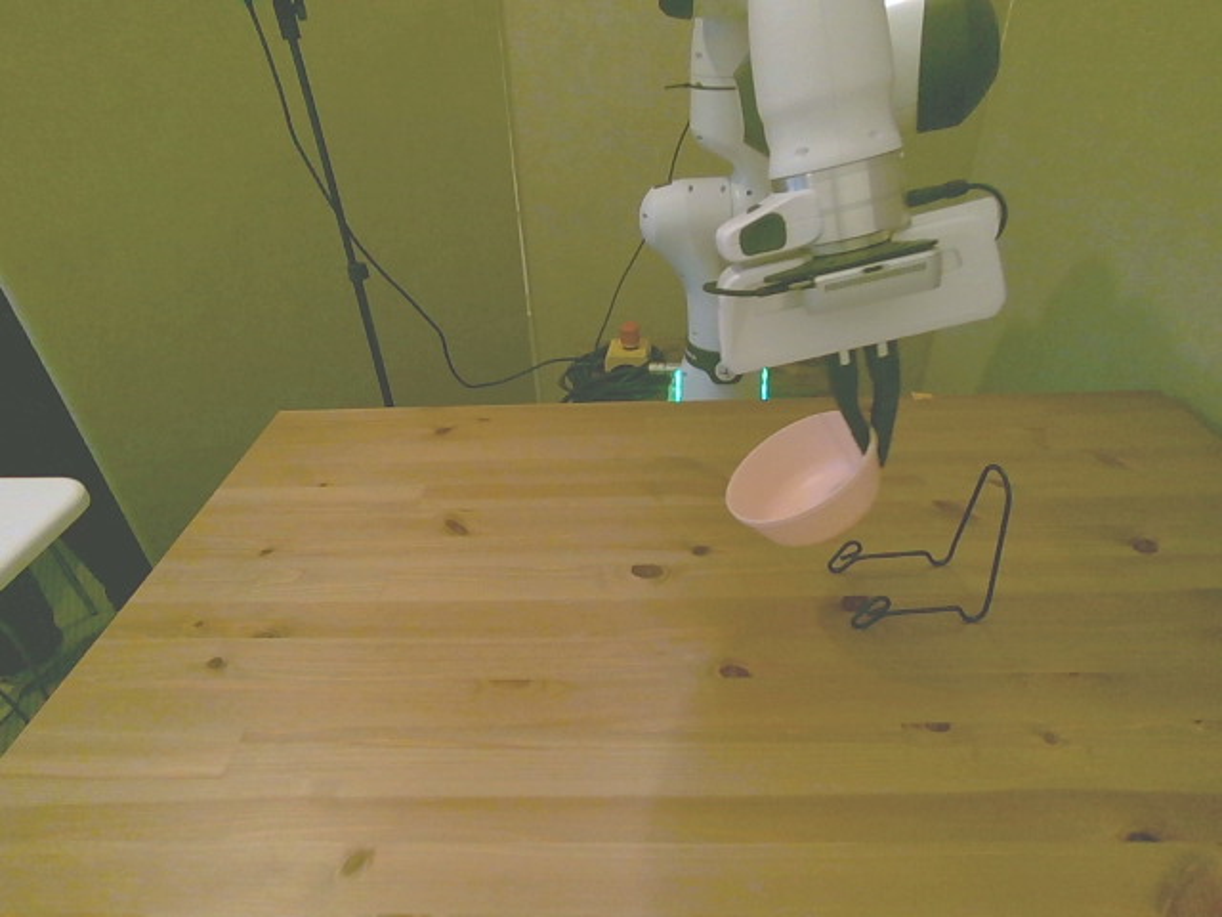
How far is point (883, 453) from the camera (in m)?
0.565
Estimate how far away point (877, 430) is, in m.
0.559
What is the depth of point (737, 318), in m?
0.528
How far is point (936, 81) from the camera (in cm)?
51.2
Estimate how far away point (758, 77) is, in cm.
47.3
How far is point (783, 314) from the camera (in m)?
0.526
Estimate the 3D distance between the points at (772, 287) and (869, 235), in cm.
7.0
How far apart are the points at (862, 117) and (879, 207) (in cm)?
5.4
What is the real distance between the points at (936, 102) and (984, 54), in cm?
3.8
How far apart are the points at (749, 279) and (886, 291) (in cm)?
9.5
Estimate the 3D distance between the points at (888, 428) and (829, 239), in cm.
15.3
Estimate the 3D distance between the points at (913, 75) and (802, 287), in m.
0.160
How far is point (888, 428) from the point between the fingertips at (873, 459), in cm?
3.1
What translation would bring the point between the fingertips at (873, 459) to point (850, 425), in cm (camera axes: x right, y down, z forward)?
-2.4, -2.5, -2.0
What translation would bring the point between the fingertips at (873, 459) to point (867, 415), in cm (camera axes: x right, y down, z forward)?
-1.2, -3.2, -2.4
